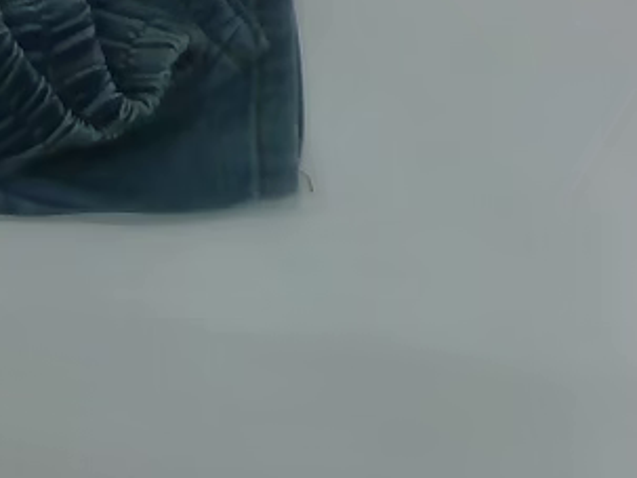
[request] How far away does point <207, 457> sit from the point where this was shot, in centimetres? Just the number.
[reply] 44.3
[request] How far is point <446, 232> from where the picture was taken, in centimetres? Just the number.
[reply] 50.4
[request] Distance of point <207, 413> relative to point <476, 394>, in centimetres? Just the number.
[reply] 9.7
